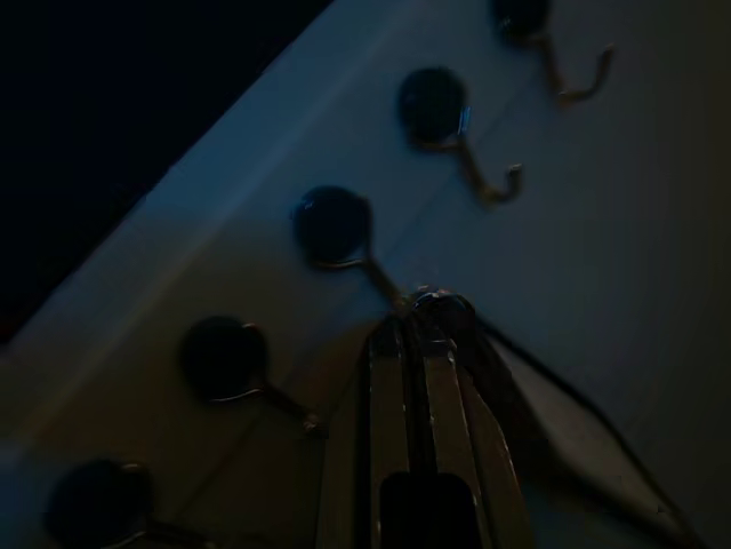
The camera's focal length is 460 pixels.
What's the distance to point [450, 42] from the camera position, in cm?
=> Looks like 12.6 centimetres.
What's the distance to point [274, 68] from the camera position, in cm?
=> Looks like 11.2 centimetres.
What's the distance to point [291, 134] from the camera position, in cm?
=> Looks like 11.4 centimetres.
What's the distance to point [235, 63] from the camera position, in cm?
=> Looks like 10.9 centimetres.
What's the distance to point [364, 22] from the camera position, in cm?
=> Looks like 11.8 centimetres.
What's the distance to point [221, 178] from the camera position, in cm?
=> Looks like 10.9 centimetres.
